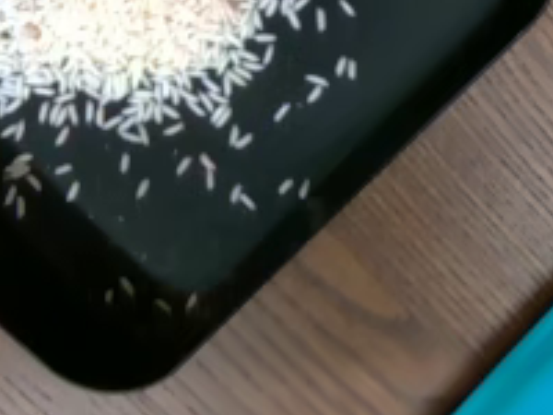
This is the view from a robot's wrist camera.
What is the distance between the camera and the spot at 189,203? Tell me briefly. Somewhere near 29.5 cm.
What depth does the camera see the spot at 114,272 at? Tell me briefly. Close to 30.0 cm.
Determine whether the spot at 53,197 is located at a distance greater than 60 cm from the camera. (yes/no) No
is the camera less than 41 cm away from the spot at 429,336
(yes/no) Yes
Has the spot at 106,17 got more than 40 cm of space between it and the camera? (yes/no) No
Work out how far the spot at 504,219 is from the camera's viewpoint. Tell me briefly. Around 28.5 cm.
